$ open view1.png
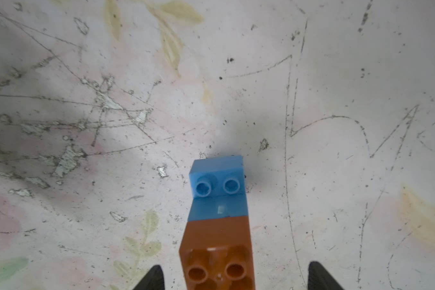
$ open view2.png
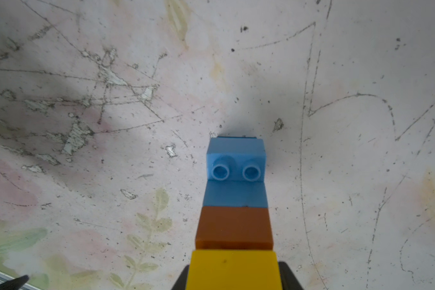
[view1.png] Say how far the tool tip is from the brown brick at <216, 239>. I'd put it at 18 millimeters.
